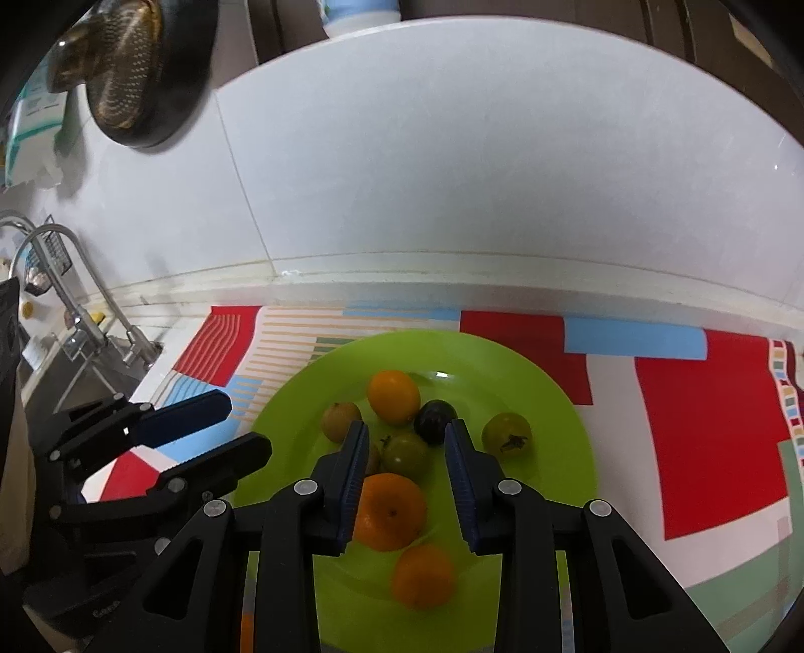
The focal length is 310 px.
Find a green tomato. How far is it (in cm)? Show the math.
Location: (405, 455)
Endpoints: (383, 449), (428, 460)
Apparent span = √((428 − 383)² + (460 − 449)²) = 46 px
Physical span ≈ 2.6 cm
Depth = focal length × physical span / apparent span = 310 × 2.6 / 46 = 17.5 cm
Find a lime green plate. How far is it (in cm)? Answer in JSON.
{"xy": [548, 402], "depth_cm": 17.9}
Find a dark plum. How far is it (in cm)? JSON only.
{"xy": [433, 421], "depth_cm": 17.4}
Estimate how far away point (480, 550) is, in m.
0.06
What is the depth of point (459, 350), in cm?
22.0
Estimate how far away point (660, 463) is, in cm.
14.6
